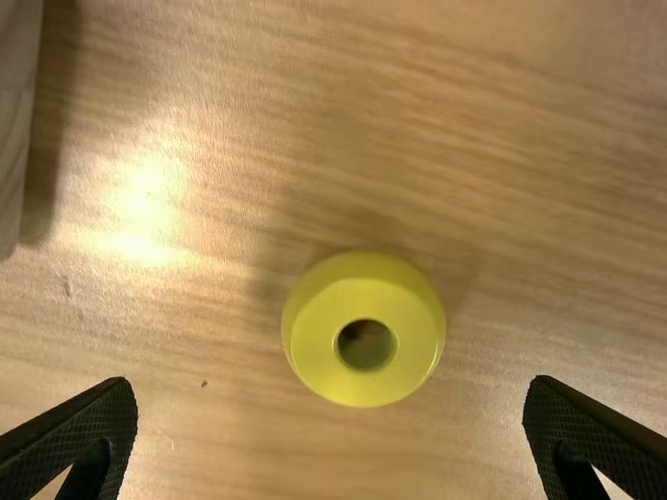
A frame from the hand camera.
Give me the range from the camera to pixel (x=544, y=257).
approximately 12.7 cm

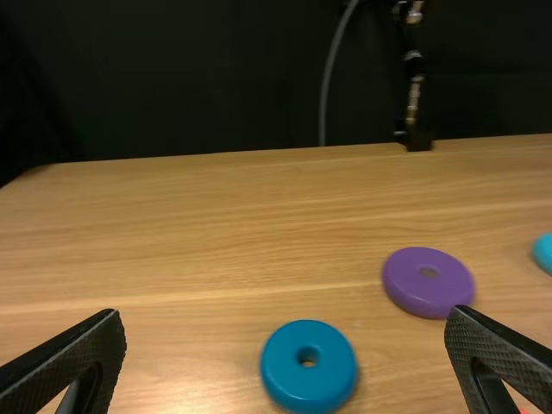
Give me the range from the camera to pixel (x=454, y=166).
approximately 51.7 cm

